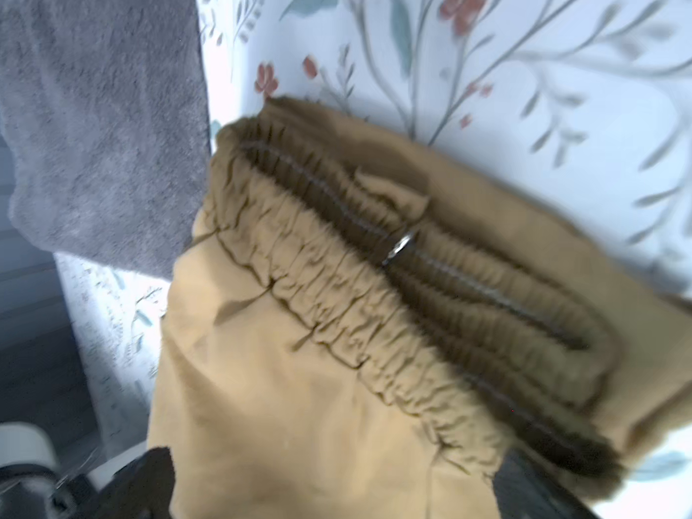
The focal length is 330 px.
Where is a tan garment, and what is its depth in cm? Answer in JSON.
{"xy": [327, 419], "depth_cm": 16.0}
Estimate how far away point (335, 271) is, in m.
0.130
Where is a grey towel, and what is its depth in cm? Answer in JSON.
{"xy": [86, 57], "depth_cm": 20.8}
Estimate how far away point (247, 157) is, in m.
0.143
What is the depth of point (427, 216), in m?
0.128
